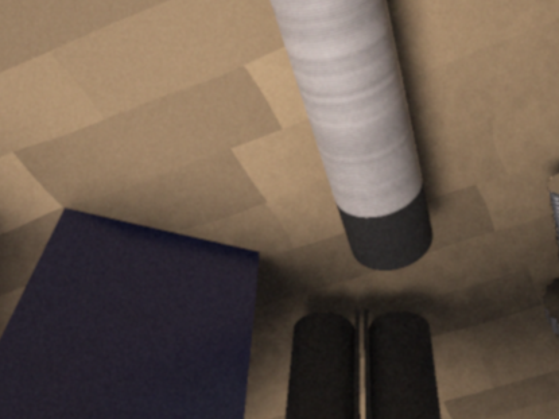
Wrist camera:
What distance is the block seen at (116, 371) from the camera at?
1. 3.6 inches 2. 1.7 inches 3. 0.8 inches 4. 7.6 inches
1
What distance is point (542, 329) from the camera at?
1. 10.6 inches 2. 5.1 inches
2
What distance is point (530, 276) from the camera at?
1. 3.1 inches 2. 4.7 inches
2
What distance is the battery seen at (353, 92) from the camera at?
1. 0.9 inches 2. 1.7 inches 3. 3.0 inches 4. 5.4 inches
3
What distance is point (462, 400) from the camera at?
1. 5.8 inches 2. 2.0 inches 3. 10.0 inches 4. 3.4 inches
1
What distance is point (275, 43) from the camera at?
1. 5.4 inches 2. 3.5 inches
2
